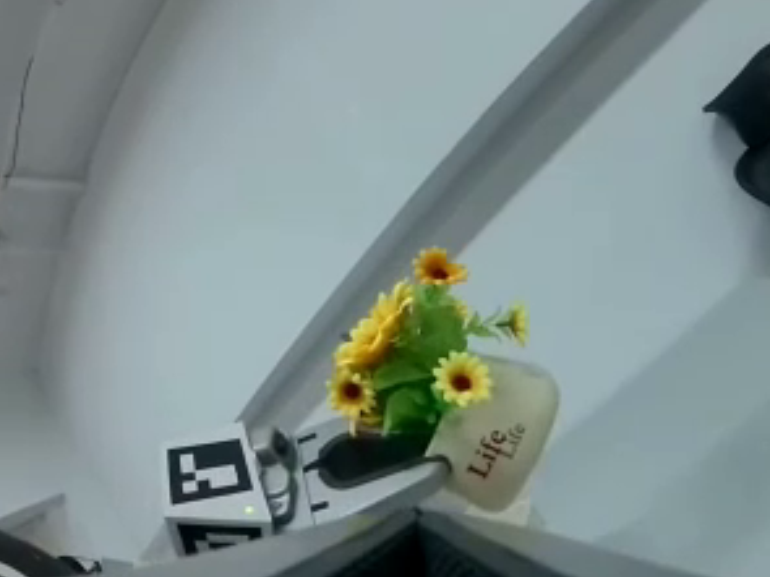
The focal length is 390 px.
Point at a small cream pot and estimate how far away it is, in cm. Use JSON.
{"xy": [505, 421], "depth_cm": 26.0}
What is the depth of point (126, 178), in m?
1.297
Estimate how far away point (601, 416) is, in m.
0.872
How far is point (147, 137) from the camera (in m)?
1.230
